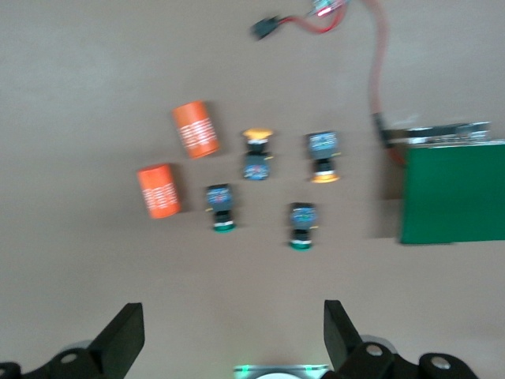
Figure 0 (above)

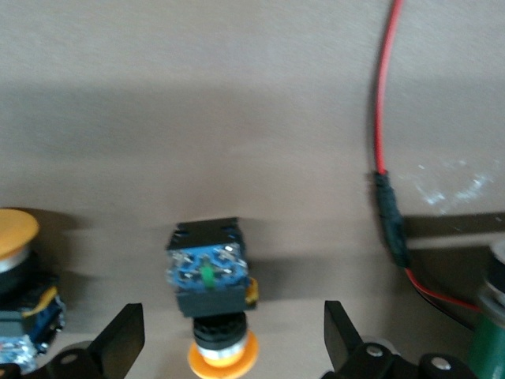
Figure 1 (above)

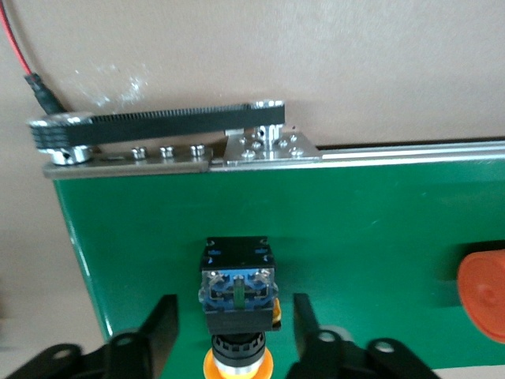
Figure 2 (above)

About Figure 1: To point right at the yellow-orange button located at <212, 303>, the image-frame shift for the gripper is up.
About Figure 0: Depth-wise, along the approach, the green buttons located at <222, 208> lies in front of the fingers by 34.1 cm.
